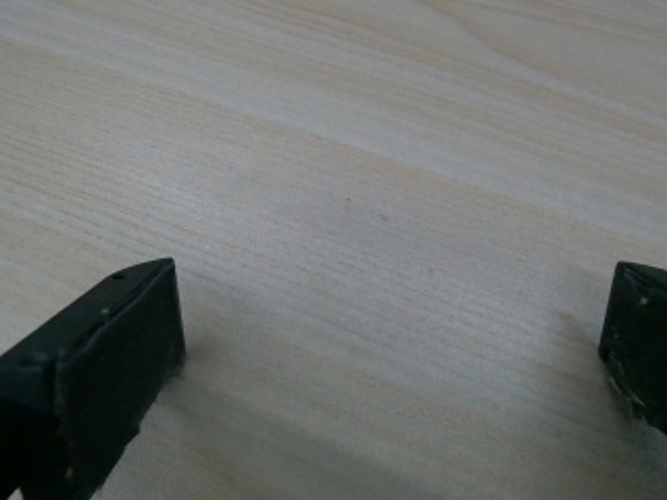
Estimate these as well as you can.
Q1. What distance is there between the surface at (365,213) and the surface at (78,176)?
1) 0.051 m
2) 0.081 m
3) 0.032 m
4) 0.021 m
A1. 2

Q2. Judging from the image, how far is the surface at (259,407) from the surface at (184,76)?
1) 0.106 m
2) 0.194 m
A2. 1

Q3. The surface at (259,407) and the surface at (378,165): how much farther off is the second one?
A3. 0.029 m

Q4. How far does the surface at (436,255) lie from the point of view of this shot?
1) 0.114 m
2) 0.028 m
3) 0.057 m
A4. 1

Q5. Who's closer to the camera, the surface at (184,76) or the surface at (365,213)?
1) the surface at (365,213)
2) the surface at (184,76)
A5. 1

